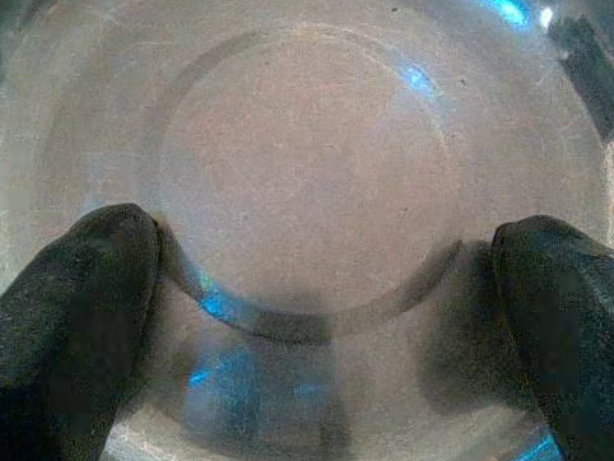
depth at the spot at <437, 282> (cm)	10.5
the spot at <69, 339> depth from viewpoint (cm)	6.4
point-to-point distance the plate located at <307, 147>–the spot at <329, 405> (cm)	5.1
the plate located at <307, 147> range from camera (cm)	10.7
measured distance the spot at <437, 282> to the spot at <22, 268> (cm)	8.3
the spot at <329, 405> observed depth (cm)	9.9
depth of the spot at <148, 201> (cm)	10.6
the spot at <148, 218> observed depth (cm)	9.7
